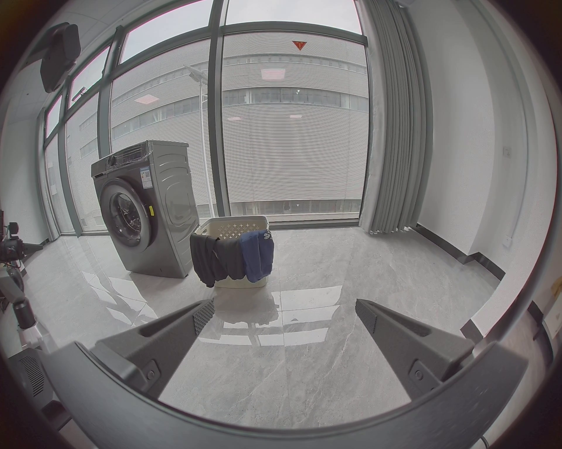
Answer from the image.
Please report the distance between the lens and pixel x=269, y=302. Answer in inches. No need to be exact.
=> Roughly 29 in
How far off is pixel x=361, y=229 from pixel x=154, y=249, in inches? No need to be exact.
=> Roughly 70 in
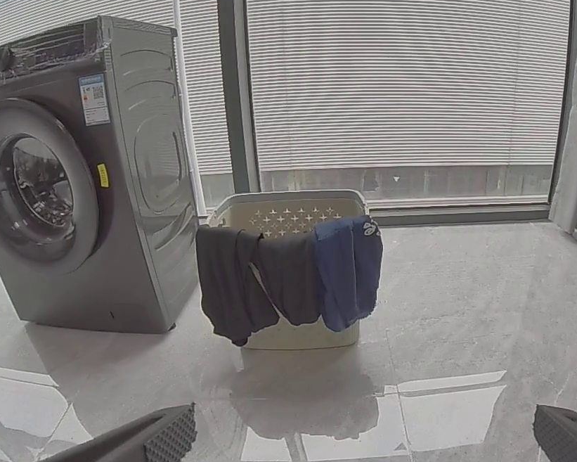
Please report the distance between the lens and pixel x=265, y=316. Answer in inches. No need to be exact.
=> Roughly 32 in
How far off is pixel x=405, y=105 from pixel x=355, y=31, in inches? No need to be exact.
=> Roughly 15 in
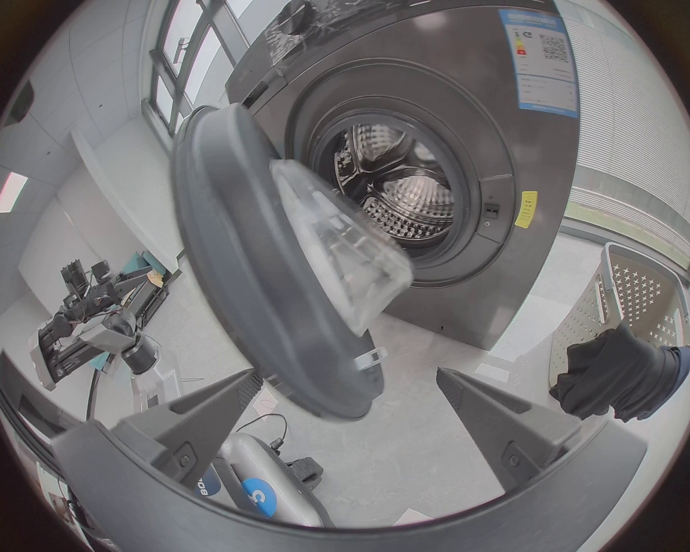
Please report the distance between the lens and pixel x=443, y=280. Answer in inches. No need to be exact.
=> Roughly 15 in
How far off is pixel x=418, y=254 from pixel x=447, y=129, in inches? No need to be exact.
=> Roughly 10 in
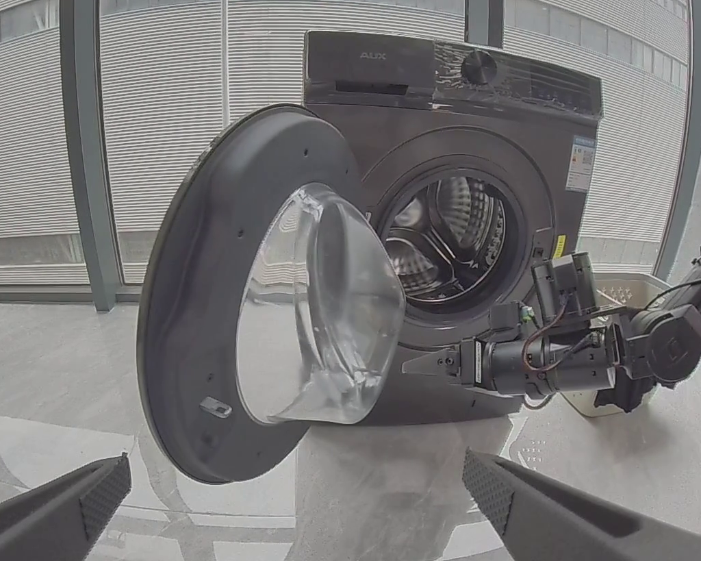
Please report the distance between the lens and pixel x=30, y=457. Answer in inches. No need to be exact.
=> Roughly 23 in
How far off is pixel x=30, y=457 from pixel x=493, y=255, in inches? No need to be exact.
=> Roughly 46 in
